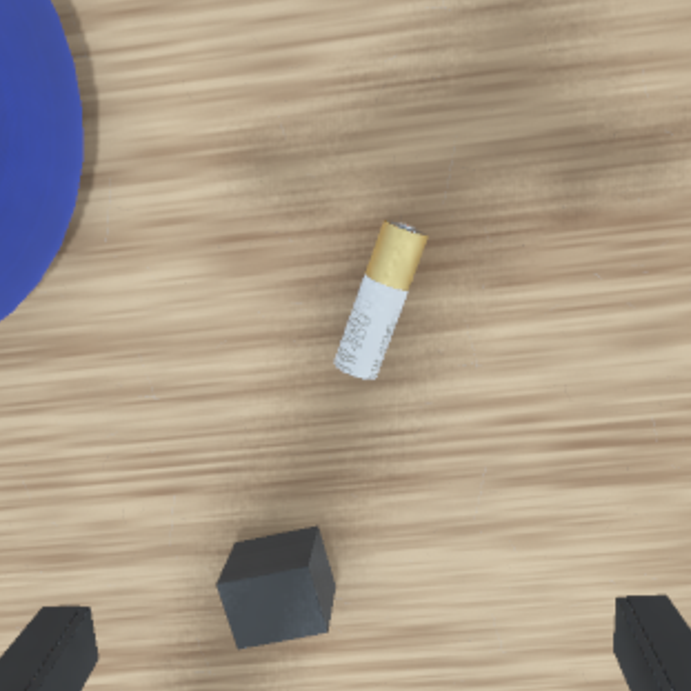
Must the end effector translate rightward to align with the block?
nope

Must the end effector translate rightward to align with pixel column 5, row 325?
nope

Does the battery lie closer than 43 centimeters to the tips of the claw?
yep

